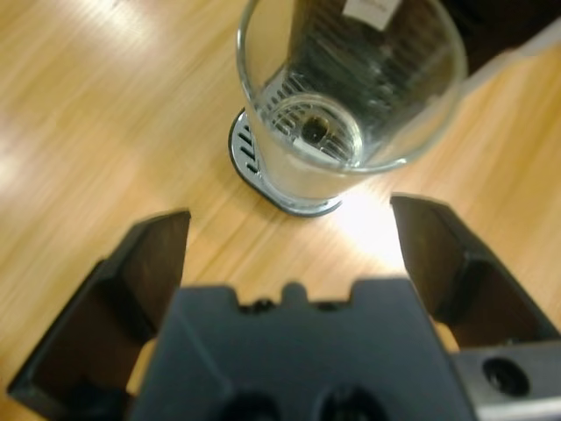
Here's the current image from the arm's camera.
Input: How far are the spot at (526, 288) and the drip tray at (246, 156) from each other? Answer in centimeters.
Output: 23.6 centimeters
Input: Camera distance of the drip tray at (246, 156)? Answer in centimeters.
Output: 15.8 centimeters
Input: distance camera the spot at (526, 288)
Answer in centimeters.
Output: 20.2 centimeters
Input: The spot at (53, 144) from the spot at (218, 223), distance? Answer in centimeters.
Output: 11.8 centimeters
Input: How far into the scene is the spot at (218, 223), counting from the camera? Answer in centimeters.
Output: 17.7 centimeters
Input: Can you tell how far the spot at (502, 97) is from the camera? Answer in centimeters.
Output: 21.3 centimeters
Input: How far away does the spot at (46, 237) sit from the point where this was shot? Answer in centimeters.
Output: 16.3 centimeters
